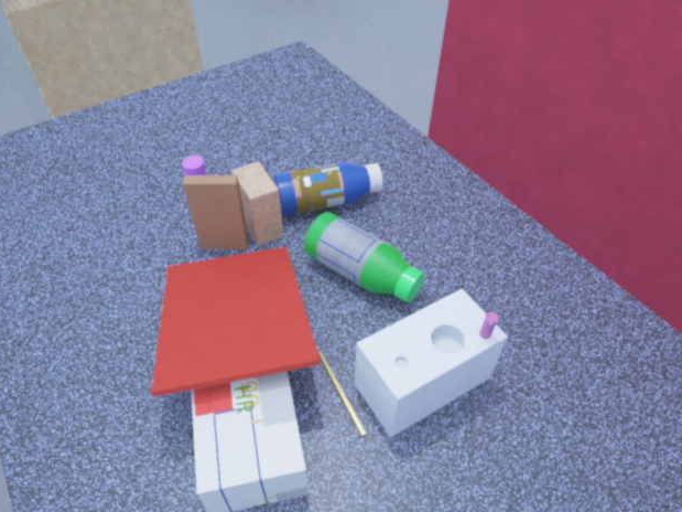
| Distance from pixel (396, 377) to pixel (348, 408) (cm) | 7 |
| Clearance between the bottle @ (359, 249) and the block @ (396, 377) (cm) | 4 |
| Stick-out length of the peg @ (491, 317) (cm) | 2 |
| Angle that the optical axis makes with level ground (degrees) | 48 |
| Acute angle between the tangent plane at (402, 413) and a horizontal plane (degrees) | 90 |
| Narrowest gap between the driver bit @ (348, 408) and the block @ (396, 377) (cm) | 1 |
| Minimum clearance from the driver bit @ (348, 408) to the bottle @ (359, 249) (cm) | 7 |
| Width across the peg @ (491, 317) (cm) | 1 |
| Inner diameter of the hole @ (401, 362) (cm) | 1 |
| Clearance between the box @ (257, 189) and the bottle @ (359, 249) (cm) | 4 |
